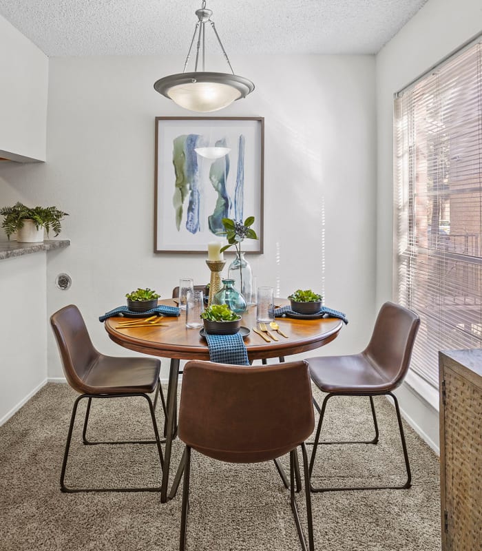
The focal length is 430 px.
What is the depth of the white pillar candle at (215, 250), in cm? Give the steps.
Edge pixels: (215, 243), (215, 261)
Real size ≈ 9.3 cm
Apparent size = 261 - 243 = 18 px
Distance from the camera = focal length * real size / apparent size = 430 * 9.3 / 18 = 222.2 cm
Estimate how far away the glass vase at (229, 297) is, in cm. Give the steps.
Edge pixels: (214, 295), (246, 309)
Real size ≈ 17.4 cm
Apparent size = sqrt((246 - 214)^2 + (309 - 295)^2) = 35 px
Distance from the camera = focal length * real size / apparent size = 430 * 17.4 / 35 = 213.8 cm
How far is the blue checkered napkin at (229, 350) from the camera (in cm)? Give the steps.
Edge pixels: (204, 335), (249, 364)
Real size ≈ 20.4 cm
Apparent size = sqrt((249 - 204)^2 + (364 - 335)^2) = 54 px
Distance from the camera = focal length * real size / apparent size = 430 * 20.4 / 54 = 162.4 cm
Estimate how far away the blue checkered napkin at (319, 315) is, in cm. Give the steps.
Edge pixels: (274, 310), (346, 316)
Real size ≈ 36.9 cm
Apparent size = sqrt((346 - 274)^2 + (316 - 310)^2) = 72 px
Distance from the camera = focal length * real size / apparent size = 430 * 36.9 / 72 = 220.4 cm
